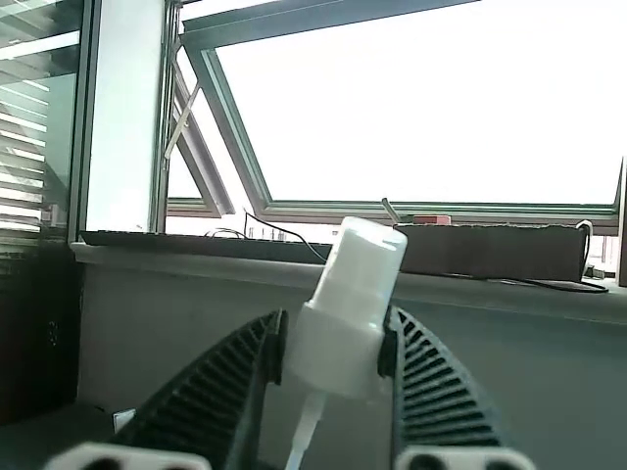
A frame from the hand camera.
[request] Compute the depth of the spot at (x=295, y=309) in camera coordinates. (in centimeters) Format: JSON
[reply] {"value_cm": 56.4}
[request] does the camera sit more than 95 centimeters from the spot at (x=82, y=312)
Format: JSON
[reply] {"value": false}
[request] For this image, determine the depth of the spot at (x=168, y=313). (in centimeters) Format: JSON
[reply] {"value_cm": 66.0}
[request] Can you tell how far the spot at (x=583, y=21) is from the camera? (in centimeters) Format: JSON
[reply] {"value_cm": 67.2}
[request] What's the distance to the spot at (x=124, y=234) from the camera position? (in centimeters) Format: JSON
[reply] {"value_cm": 62.6}
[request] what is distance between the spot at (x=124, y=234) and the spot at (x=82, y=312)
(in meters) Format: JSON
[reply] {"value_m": 0.222}
